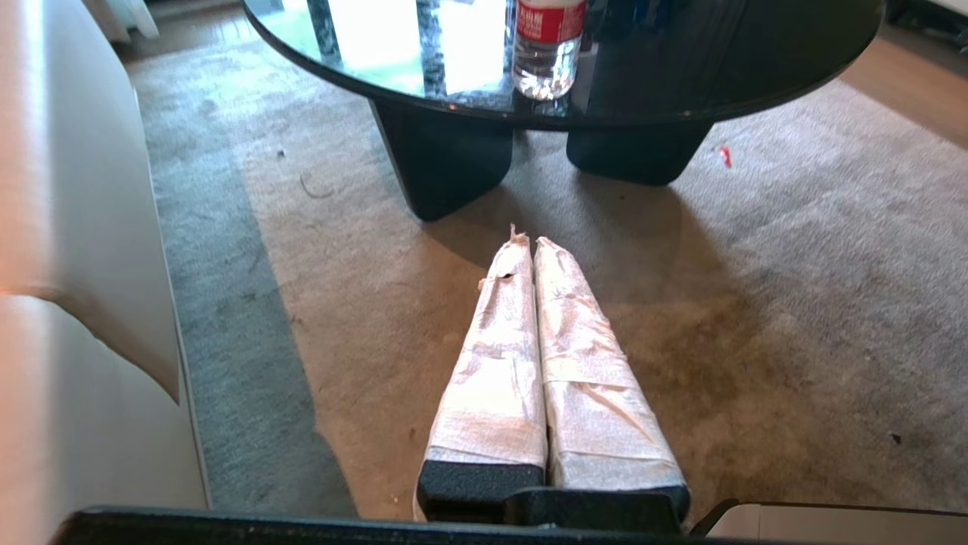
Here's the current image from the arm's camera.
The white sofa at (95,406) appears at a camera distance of 371 millimeters.
